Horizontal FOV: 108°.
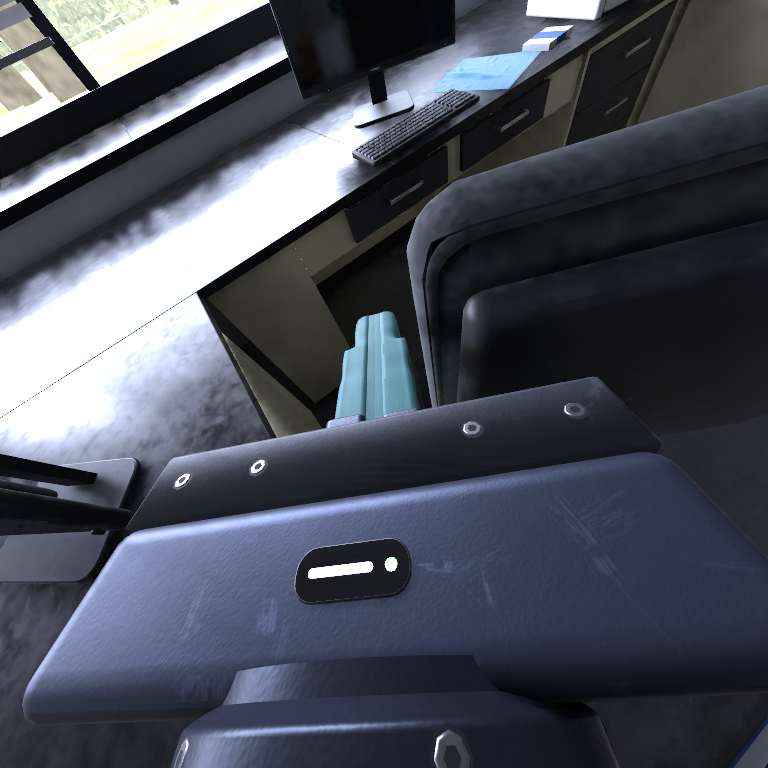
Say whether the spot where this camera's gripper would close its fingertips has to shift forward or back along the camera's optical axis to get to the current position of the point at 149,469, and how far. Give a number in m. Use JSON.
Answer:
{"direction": "forward", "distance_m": 0.351}

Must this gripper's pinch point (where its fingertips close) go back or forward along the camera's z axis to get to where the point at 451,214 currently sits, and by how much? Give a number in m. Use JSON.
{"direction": "back", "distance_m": 0.055}

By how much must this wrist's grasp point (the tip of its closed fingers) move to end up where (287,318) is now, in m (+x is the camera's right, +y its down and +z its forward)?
(-0.348, -0.209, 0.860)

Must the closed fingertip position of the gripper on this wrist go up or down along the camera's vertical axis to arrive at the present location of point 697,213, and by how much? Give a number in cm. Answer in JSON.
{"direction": "up", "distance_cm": 2.9}

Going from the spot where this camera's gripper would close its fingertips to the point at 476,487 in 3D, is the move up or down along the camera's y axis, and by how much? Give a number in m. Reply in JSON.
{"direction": "down", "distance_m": 0.047}

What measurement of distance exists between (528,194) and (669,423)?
375mm

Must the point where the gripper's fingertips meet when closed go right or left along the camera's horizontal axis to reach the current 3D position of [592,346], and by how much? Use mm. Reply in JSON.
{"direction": "right", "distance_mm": 91}

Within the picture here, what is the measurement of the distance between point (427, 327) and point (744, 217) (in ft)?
0.379

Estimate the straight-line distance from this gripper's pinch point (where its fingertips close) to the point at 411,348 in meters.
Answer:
1.457

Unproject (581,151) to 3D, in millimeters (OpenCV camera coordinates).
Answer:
(64, -76, 90)

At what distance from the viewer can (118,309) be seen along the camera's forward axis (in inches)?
31.14

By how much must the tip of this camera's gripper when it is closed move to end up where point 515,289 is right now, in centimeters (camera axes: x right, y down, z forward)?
(4.7, -0.3, -5.5)

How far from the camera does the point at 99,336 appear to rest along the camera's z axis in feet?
2.447

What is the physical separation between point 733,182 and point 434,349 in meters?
0.119

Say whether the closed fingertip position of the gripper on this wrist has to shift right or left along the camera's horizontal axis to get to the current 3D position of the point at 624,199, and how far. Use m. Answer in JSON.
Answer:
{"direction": "right", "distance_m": 0.082}

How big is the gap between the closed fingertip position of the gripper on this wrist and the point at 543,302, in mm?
80

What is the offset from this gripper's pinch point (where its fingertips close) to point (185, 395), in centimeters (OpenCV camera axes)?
(-40.4, 5.3, 42.0)

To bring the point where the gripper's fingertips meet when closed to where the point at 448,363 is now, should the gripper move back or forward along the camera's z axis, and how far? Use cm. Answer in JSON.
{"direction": "forward", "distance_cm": 2.5}

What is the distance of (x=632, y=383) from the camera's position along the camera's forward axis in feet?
0.555

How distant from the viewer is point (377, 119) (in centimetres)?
100.2
